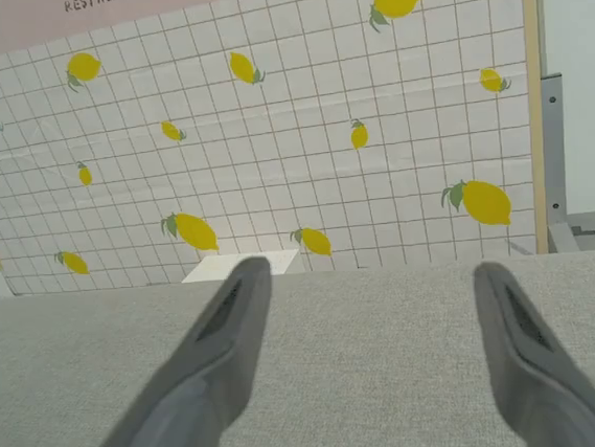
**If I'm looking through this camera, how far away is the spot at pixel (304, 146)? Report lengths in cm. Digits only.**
95.3

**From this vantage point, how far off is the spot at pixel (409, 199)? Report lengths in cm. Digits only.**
93.0

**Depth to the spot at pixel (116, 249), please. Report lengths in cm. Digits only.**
121.2

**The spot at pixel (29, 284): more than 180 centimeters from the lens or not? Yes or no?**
no

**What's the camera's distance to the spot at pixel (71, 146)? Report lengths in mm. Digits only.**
1113

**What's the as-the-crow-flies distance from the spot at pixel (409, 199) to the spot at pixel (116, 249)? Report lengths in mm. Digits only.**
680

